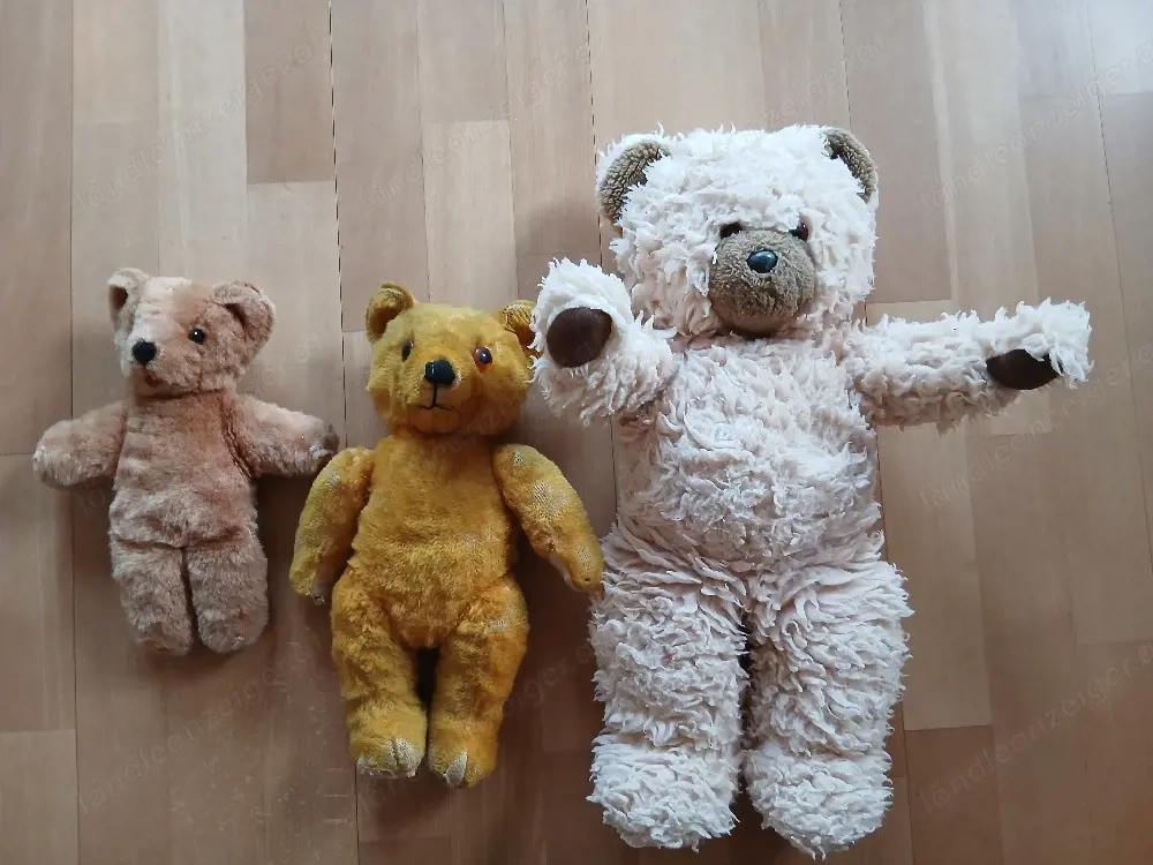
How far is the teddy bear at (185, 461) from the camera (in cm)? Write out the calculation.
Edge pixels: (270, 300), (133, 634)
Real size ≈ 25.1 cm
Apparent size = √((270 - 133)² + (634 - 300)²) = 361 px
Focal length ≈ 870 px
Distance = focal length × real size / apparent size = 870 × 25.1 / 361 = 60.5 cm
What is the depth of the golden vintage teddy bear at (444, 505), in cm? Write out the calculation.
Edge pixels: (529, 302), (447, 783)
Real size ≈ 33.3 cm
Apparent size = √((529 - 447)² + (783 - 302)²) = 488 px
Distance = focal length × real size / apparent size = 870 × 33.3 / 488 = 59.4 cm
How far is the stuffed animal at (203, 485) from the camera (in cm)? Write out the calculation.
Edge pixels: (260, 288), (126, 617)
Real size ≈ 24.7 cm
Apparent size = √((260 - 126)² + (617 - 288)²) = 355 px
Distance = focal length × real size / apparent size = 870 × 24.7 / 355 = 60.5 cm
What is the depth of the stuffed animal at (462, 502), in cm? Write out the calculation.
Edge pixels: (519, 302), (452, 787)
Real size ≈ 33.3 cm
Apparent size = √((519 - 452)² + (787 - 302)²) = 490 px
Distance = focal length × real size / apparent size = 870 × 33.3 / 490 = 59.1 cm
